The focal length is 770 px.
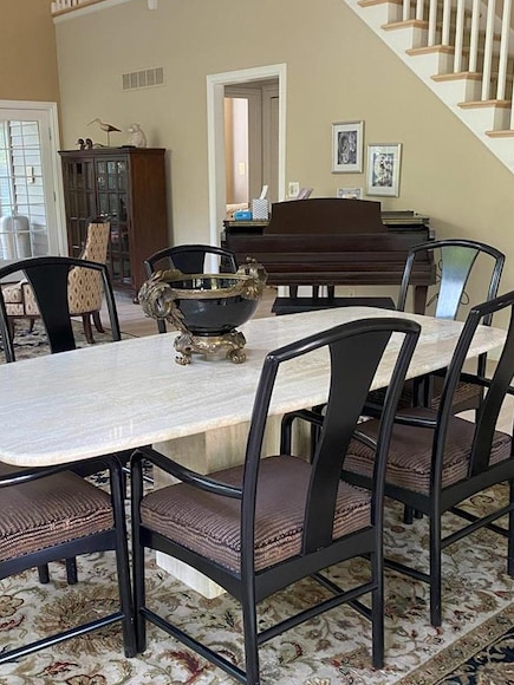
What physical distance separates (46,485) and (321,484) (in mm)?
764

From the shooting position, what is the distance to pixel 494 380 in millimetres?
2274

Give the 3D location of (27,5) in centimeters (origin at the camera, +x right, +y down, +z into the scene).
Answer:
(-259, -380, 866)

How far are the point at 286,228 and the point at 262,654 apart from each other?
3.56m

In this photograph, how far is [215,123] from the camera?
23.8 ft

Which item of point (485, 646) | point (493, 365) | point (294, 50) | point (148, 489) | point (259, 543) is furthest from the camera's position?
point (294, 50)

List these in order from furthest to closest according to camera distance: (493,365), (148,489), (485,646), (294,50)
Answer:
(294,50) → (493,365) → (148,489) → (485,646)

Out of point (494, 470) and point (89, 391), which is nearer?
point (89, 391)

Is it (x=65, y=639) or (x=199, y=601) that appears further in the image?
(x=199, y=601)

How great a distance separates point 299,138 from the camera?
647cm

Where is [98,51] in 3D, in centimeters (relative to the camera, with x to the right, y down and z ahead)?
(-173, -318, 841)

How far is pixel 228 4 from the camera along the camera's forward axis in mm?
6784

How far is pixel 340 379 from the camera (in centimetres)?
171

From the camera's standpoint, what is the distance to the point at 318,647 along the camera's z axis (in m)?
2.15

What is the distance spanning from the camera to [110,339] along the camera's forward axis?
5.86 metres

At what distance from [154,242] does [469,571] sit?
5.86 meters

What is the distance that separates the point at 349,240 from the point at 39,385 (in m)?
3.33

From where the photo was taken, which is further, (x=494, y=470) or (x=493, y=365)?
(x=493, y=365)

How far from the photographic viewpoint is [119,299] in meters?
7.83

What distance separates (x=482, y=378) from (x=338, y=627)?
1052 millimetres

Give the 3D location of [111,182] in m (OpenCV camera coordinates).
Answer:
(-1.49, -1.63, 7.84)

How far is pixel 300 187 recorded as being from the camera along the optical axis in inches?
258

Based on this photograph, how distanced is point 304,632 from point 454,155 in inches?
160
